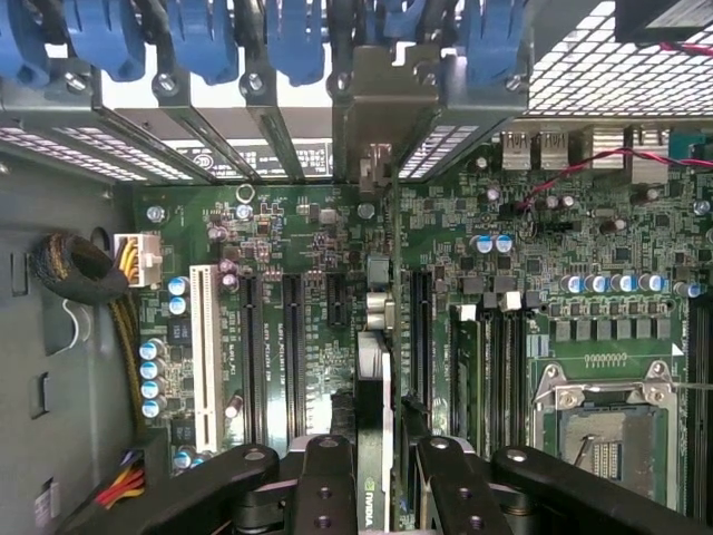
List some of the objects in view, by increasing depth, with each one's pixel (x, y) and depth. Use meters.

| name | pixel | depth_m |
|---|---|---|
| blue plastic clip | [106, 35] | 0.087 |
| blue plastic clip | [203, 40] | 0.088 |
| blue plastic clip | [490, 38] | 0.091 |
| blue plastic clip | [298, 52] | 0.092 |
| blue plastic clip | [400, 23] | 0.095 |
| black cable bundle | [70, 265] | 0.147 |
| white power connector | [148, 259] | 0.191 |
| white PCI slot | [207, 370] | 0.203 |
| blue capacitor | [177, 287] | 0.205 |
| blue capacitor | [152, 349] | 0.205 |
| blue capacitor | [177, 305] | 0.205 |
| black expansion slot | [335, 283] | 0.212 |
| black expansion slot | [292, 285] | 0.212 |
| blue capacitor | [504, 244] | 0.212 |
| black expansion slot | [421, 292] | 0.213 |
| black expansion slot | [254, 372] | 0.213 |
| green motherboard | [563, 331] | 0.219 |
| black expansion slot | [700, 370] | 0.224 |

